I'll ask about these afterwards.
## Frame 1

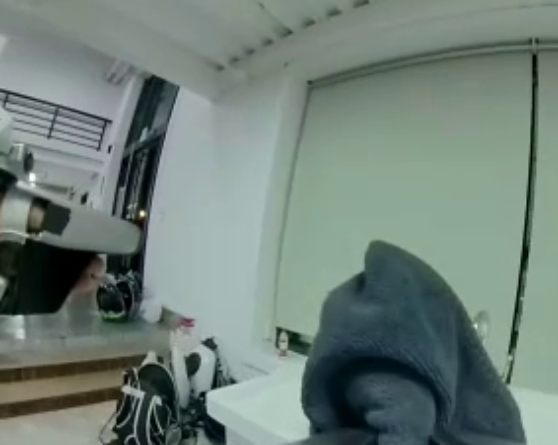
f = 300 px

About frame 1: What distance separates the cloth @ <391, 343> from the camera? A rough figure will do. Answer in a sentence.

Judging by eye, the cloth @ <391, 343> is 0.1 meters from the camera.

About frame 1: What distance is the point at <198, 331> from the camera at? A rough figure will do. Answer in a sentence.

The point at <198, 331> appears at a camera distance of 2.4 meters.

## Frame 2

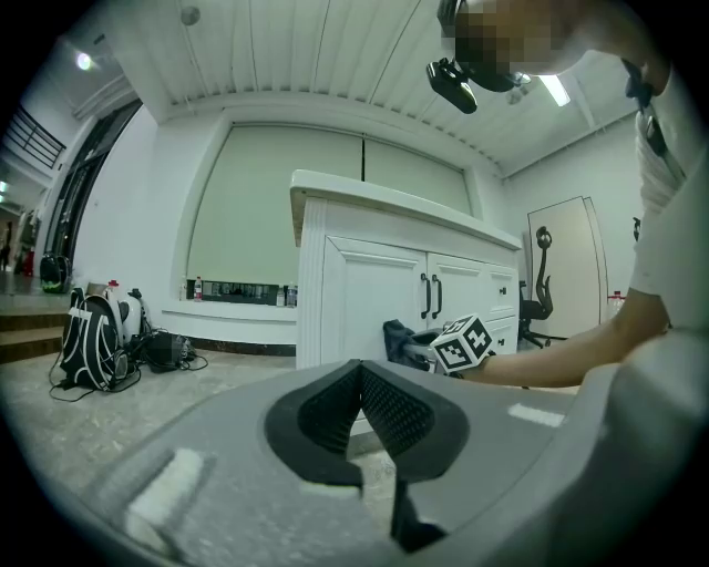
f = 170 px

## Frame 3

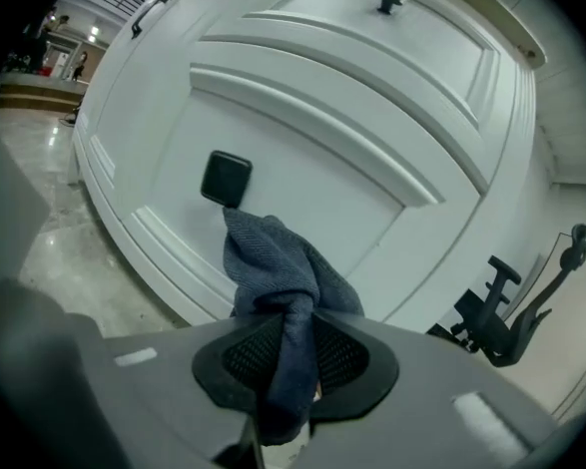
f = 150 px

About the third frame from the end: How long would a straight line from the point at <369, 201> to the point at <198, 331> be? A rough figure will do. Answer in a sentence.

The real-world distance between the point at <369, 201> and the point at <198, 331> is approximately 1.7 meters.

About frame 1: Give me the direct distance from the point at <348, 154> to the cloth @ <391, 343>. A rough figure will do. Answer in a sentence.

Going straight from the point at <348, 154> to the cloth @ <391, 343> covers 2.0 meters.

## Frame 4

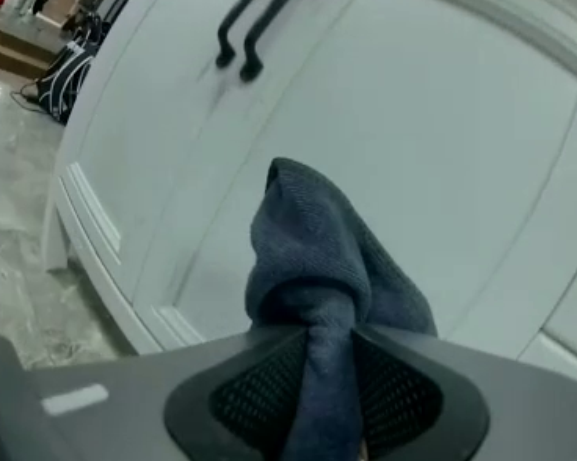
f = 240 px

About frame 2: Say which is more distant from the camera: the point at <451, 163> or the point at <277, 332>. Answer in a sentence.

Comparing the point at <277, 332> and the point at <451, 163>, the more distant object is the point at <451, 163>.

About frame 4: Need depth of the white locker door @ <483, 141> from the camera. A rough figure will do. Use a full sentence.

The camera's distance to the white locker door @ <483, 141> comes out to 0.1 meters.

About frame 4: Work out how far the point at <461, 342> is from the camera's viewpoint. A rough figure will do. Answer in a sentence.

The point at <461, 342> lies at roughly 0.1 meters from the camera.

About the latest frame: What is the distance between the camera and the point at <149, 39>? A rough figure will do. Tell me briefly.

The point at <149, 39> sits 0.2 meters from the camera.

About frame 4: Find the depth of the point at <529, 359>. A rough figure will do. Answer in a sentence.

Judging by eye, the point at <529, 359> is 0.1 meters from the camera.

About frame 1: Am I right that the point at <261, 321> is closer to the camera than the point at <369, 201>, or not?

no

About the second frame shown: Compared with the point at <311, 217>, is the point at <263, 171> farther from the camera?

yes

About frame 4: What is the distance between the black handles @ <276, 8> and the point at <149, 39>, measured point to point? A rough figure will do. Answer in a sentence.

Going straight from the black handles @ <276, 8> to the point at <149, 39> covers 0.2 meters.

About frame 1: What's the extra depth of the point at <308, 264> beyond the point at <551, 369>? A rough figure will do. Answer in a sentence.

The camera's distance to the point at <308, 264> is greater than its distance to the point at <551, 369> by 1.2 meters.

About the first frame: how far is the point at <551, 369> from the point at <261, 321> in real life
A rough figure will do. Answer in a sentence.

Between the point at <261, 321> and the point at <551, 369>, the distance is 1.9 meters.

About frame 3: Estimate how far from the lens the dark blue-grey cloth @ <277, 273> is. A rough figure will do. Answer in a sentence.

Along the camera's viewing axis, the dark blue-grey cloth @ <277, 273> is 0.1 meters out.

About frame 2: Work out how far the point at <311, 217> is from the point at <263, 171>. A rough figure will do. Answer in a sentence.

The segment joining the point at <311, 217> and the point at <263, 171> has a length of 1.7 meters.

